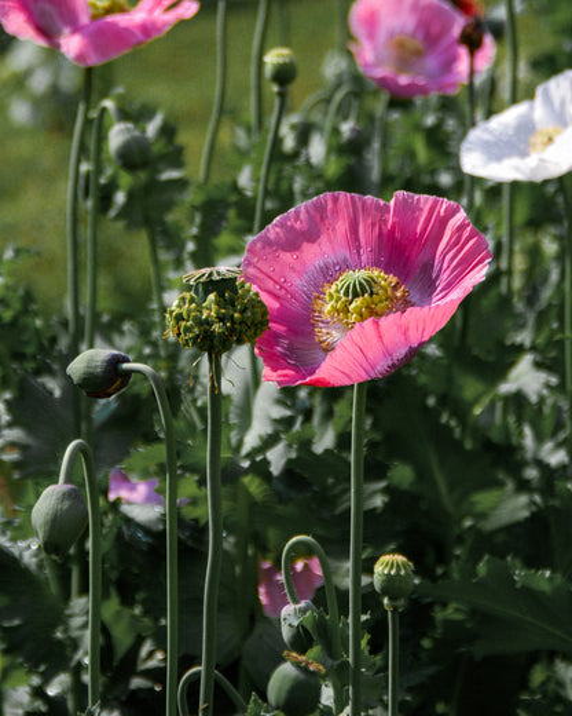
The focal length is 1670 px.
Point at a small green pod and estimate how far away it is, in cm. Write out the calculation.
Location: (59, 518)
Edge pixels: (52, 554), (66, 483)
Apparent size = √((66 − 52)² + (554 − 483)²) = 72 px
Physical size ≈ 2.7 cm
Distance = focal length × physical size / apparent size = 1670 × 2.7 / 72 = 62.6 cm
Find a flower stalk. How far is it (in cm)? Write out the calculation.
Location: (94, 558)
Edge pixels: (80, 439), (96, 701)
Apparent size = √((96 − 80)² + (701 − 439)²) = 262 px
Physical size ≈ 10.4 cm
Distance = focal length × physical size / apparent size = 1670 × 10.4 / 262 = 66.3 cm
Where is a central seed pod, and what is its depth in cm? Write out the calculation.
Location: (216, 311)
Edge pixels: (167, 318), (264, 306)
Apparent size = √((264 − 167)² + (318 − 306)²) = 98 px
Physical size ≈ 3.5 cm
Distance = focal length × physical size / apparent size = 1670 × 3.5 / 98 = 59.6 cm
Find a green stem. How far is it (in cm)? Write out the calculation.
Location: (74, 230)
Edge pixels: (74, 431), (85, 68)
Apparent size = √((85 − 74)² + (431 − 68)²) = 363 px
Physical size ≈ 18.9 cm
Distance = focal length × physical size / apparent size = 1670 × 18.9 / 363 = 87.0 cm
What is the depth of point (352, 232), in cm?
70.4
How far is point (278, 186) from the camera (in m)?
1.03
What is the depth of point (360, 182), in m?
1.10
